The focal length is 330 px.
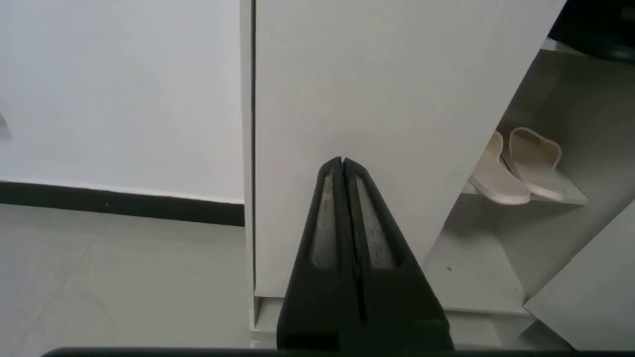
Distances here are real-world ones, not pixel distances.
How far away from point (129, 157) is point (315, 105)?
50.6 cm

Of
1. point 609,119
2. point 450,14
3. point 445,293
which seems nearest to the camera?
point 450,14

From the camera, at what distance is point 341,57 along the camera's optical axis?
248 millimetres

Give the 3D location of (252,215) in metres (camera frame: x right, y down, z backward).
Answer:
(-0.069, 0.036, -0.357)

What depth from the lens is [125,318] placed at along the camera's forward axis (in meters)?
0.560

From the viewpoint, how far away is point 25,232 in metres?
0.664

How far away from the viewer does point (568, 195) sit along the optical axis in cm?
43.7

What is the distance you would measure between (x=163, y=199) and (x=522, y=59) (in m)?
0.664

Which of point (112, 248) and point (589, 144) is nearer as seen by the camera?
point (589, 144)

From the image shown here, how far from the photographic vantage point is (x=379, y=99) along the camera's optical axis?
0.892ft

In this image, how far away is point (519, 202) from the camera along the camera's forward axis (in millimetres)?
397

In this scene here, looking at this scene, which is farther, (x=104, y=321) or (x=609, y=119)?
(x=104, y=321)

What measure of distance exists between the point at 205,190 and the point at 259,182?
395 millimetres

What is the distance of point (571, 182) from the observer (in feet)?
1.525

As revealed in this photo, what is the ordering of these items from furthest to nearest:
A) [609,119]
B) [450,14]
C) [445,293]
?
[445,293]
[609,119]
[450,14]

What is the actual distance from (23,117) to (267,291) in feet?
1.781

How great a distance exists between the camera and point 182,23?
1.557ft

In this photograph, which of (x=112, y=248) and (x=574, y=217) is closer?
(x=574, y=217)

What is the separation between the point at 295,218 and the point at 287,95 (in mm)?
146

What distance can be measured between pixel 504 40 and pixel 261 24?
0.180 metres

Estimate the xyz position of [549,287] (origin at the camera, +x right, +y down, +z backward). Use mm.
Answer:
(338, 151, -470)

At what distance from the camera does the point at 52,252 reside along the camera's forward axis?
638mm

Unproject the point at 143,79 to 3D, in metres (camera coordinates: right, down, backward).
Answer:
(-0.282, -0.168, -0.531)
